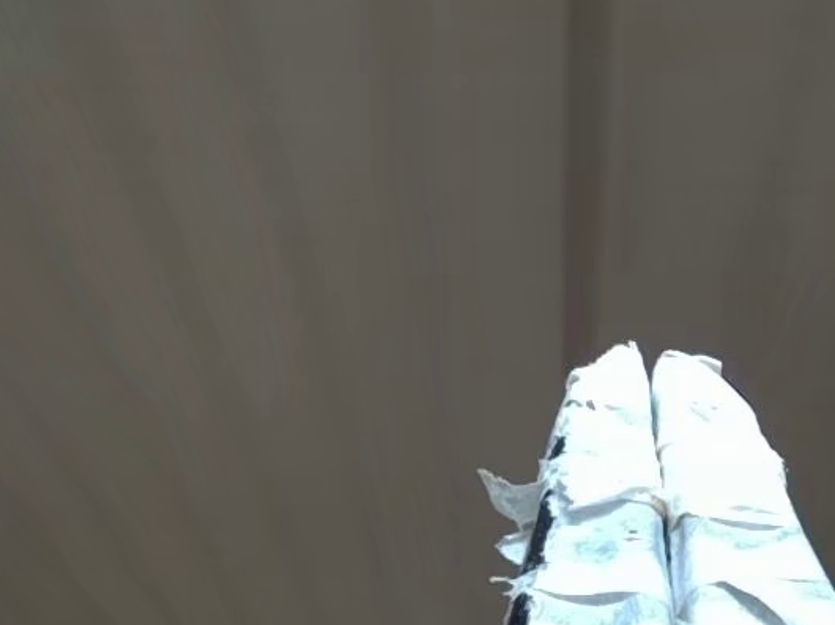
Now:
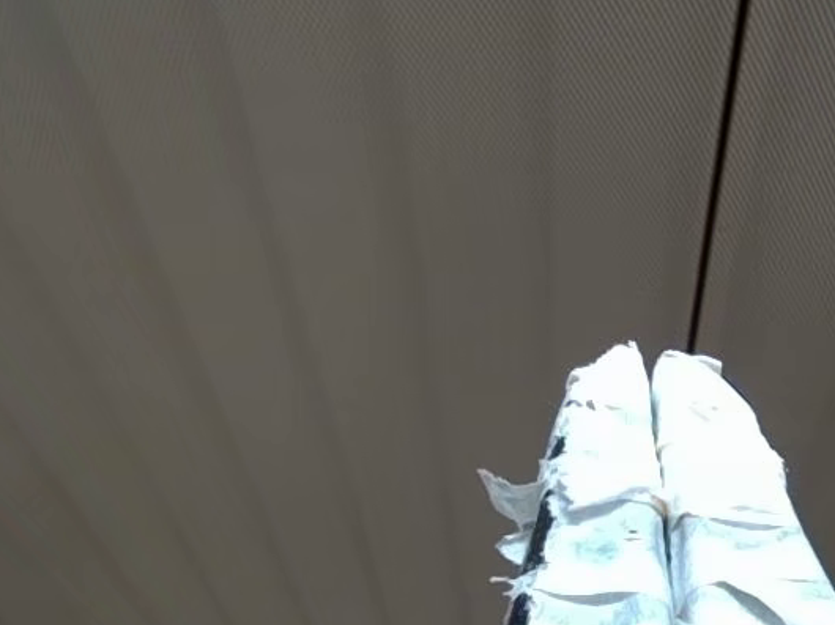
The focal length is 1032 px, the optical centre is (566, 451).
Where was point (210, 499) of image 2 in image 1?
[132, 477]
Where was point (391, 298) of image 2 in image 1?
[288, 274]
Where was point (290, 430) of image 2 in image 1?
[204, 407]
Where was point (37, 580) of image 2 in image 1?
out of view
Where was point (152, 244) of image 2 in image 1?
[49, 219]
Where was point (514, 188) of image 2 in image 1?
[396, 164]
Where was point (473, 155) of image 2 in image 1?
[352, 131]
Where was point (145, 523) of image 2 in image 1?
[71, 500]
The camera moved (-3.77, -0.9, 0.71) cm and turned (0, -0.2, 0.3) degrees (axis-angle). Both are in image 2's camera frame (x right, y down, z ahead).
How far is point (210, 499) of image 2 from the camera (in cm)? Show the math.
Same point in image 1: (132, 477)
Lens distortion: small
Without the rotation = (132, 477) rotated by (0, 0.2, -0.3) degrees = (136, 479)
Disparity in x = 136 - 210 = -74 px
Pixels from centre = 136 - 566 = -430 px
Depth = (focal length * move right - pixels from centre * move ahead) / disparity = (1032 * (-3.77) - (-430) * 0.71) / (-74) = (-3890.64 - (-305.3)) / (-74) = -3585.34 / (-74) = 48.5 cm
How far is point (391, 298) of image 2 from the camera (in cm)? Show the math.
Same point in image 1: (288, 274)
Lens distortion: small
Without the rotation = (288, 274) rotated by (0, 0.2, -0.3) degrees = (291, 276)
Disparity in x = 291 - 391 = -100 px
Pixels from centre = 291 - 566 = -275 px
Depth = (focal length * move right - pixels from centre * move ahead) / disparity = (1032 * (-3.77) - (-275) * 0.71) / (-100) = (-3890.64 - (-195.25)) / (-100) = -3695.39 / (-100) = 37.0 cm
